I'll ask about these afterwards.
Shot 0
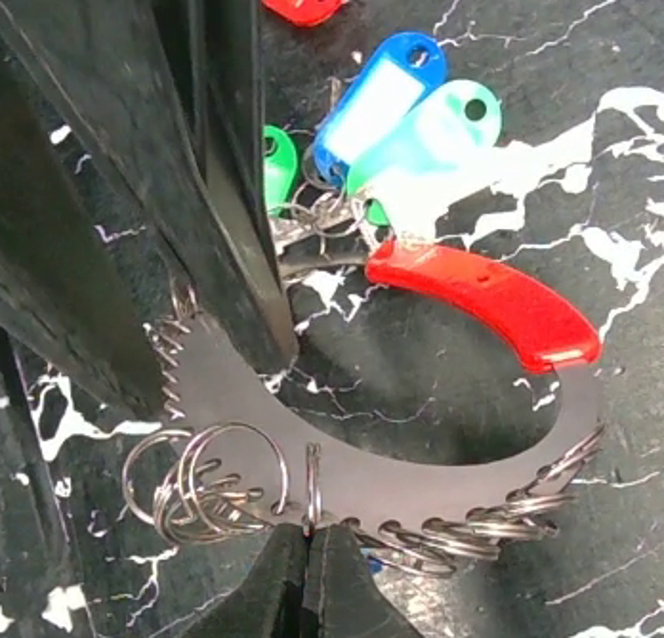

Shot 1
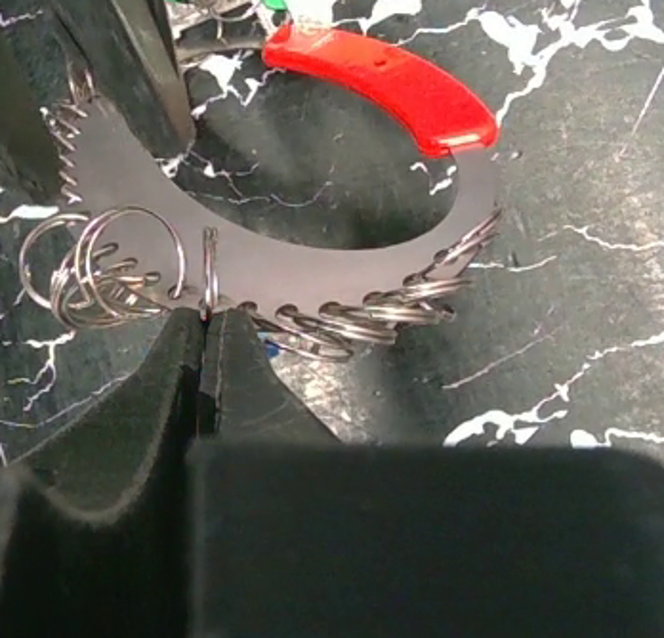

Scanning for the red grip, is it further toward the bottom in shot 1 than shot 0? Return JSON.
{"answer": "no"}
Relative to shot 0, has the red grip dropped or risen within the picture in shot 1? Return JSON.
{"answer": "risen"}
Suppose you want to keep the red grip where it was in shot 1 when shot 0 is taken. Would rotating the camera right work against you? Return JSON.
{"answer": "no"}
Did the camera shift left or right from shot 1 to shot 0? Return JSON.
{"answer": "left"}
